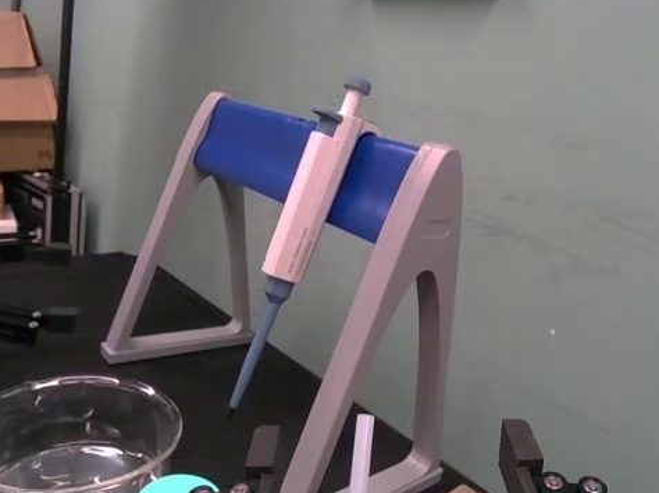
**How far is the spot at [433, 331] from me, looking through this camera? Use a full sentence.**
The distance between the camera and the spot at [433, 331] comes out to 38.7 centimeters.

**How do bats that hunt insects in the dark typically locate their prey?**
They typically use echolocation, emitting high-pitched calls and listening for the returning echoes.

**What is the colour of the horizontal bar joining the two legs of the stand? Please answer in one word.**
Blue

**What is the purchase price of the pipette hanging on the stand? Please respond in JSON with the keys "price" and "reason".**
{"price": null, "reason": "The purchase price cannot be determined from the photo."}

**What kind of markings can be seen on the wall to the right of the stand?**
The wall bears faint, dark scuff marks and smudges.

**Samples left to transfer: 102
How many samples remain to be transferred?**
102 samples

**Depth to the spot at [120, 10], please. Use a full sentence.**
The spot at [120, 10] appears at a camera distance of 147.0 centimeters.

